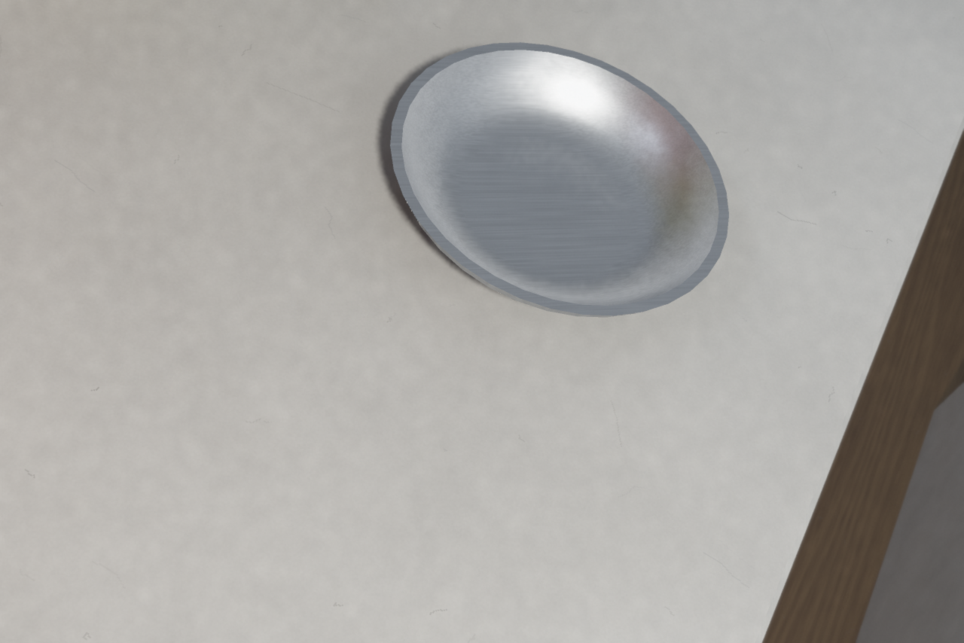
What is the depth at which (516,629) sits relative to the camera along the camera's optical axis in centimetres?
29.5

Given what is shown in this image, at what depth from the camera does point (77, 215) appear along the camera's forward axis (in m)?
0.327

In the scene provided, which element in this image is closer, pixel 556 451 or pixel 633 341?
pixel 556 451

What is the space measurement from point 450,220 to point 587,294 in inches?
1.61

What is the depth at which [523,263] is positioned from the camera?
0.351 meters

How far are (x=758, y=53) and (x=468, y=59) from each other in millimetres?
117

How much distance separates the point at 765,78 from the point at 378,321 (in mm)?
171

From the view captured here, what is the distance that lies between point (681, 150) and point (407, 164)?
83 millimetres

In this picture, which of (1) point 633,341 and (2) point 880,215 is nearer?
(1) point 633,341

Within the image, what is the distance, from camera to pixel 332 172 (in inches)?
14.06

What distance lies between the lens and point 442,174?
0.361m

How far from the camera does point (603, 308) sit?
0.330 m

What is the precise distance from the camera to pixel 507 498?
1.030ft

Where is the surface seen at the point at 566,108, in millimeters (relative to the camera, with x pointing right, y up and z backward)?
(24, 62, -384)

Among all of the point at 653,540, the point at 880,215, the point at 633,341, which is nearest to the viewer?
the point at 653,540

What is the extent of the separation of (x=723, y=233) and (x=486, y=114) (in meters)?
0.075

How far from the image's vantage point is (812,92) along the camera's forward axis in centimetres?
43.2

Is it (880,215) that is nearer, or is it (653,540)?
(653,540)

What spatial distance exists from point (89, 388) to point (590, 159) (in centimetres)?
15.7

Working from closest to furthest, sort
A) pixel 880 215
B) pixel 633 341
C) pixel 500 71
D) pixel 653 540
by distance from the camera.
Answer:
pixel 653 540 → pixel 633 341 → pixel 500 71 → pixel 880 215

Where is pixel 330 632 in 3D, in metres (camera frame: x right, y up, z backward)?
(-0.032, -0.066, -0.283)

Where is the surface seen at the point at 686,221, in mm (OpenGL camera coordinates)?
(56, 28, -367)

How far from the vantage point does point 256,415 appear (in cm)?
30.8
